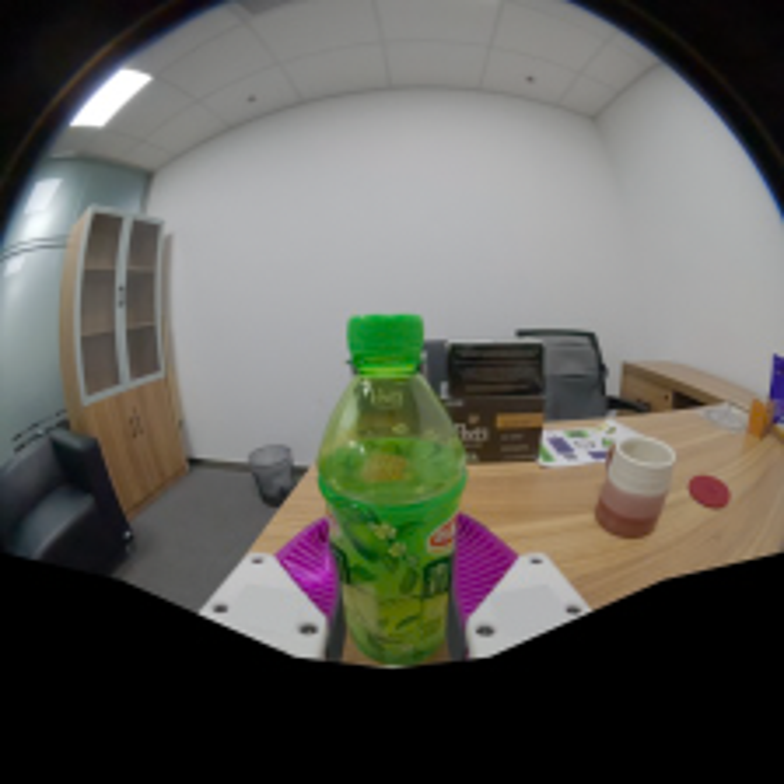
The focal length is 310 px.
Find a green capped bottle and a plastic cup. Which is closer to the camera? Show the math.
Green capped bottle: pixel (386, 491), depth ≈ 8.6 cm
Plastic cup: pixel (638, 484), depth ≈ 19.6 cm
Compare the depths: 8.6 < 19.6
Closer to the camera: green capped bottle
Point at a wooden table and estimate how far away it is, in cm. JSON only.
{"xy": [596, 561], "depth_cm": 18.9}
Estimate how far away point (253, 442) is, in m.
1.853
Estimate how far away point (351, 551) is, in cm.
9.4
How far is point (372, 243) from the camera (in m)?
1.518
